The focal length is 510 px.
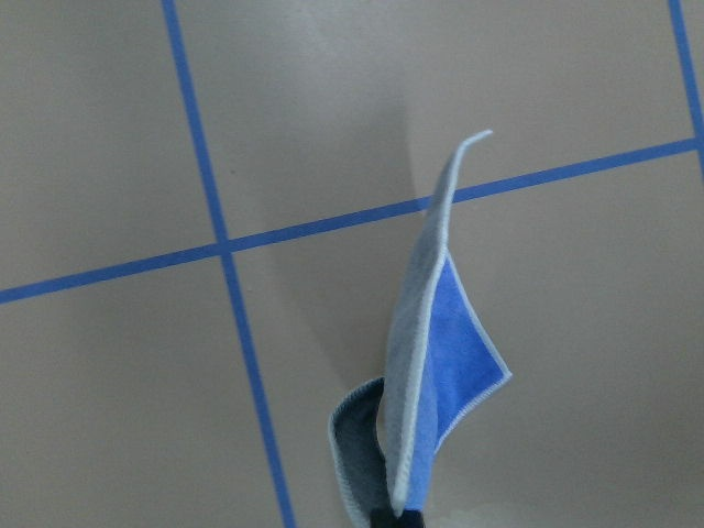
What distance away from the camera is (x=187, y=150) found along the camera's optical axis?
1.333 ft

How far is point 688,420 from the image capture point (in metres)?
0.426

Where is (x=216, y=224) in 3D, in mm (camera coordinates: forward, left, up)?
(409, 110, 30)

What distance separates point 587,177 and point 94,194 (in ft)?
1.309

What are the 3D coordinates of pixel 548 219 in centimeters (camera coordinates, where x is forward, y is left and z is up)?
(41.6, -15.9, 3.5)

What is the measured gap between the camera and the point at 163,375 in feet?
1.352

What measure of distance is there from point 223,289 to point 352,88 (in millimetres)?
192

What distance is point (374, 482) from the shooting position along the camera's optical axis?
0.172m

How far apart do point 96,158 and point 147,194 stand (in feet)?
0.161

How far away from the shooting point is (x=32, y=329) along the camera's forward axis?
40.8cm

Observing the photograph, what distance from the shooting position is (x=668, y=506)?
429 millimetres

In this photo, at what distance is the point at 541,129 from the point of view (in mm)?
413

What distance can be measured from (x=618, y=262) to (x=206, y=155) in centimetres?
34.7

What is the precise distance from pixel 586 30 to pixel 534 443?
34.2 cm

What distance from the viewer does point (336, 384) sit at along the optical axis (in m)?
0.416

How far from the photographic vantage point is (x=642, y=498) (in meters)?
0.428

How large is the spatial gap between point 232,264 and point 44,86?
0.204m

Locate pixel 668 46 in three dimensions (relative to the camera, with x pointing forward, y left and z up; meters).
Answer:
(0.414, -0.257, 0.176)
